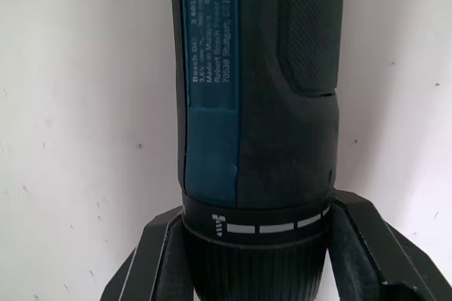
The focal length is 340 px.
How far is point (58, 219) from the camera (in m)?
0.139
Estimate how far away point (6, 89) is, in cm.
12.3
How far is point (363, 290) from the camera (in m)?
0.069
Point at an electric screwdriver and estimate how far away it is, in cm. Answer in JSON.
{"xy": [257, 31], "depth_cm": 6.3}
